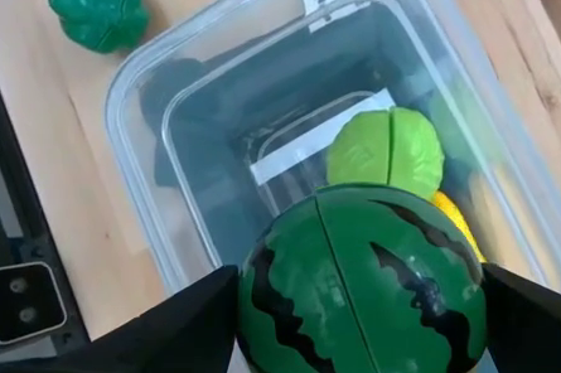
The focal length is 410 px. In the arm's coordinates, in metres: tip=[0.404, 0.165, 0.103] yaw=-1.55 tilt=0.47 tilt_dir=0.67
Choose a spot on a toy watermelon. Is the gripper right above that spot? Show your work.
Toy watermelon: pixel (361, 337)
Going straight down, the gripper lands at: (363, 282)
Offset right in the image ~ 0.006 m
Offset up in the image ~ -0.005 m
Image right, in the arm's axes = (cos(yaw), sin(yaw)) = (cos(-1.55), sin(-1.55)) = (0.021, -1.000)
Image up, in the arm's axes = (-sin(yaw), cos(yaw)) = (1.000, 0.021)
Move = offset right * image right + offset up * image up = 0.006 * (0.021, -1.000) + (-0.005) * (1.000, 0.021) = (-0.005, -0.006) m
Target = tip + move = (0.404, 0.165) + (-0.005, -0.006) = (0.399, 0.159) m
Distance to move = sqrt((-0.005)**2 + (-0.006)**2) = 0.008 m
Lined up (within 0.02 m)? 0.008 < 0.02, so yes
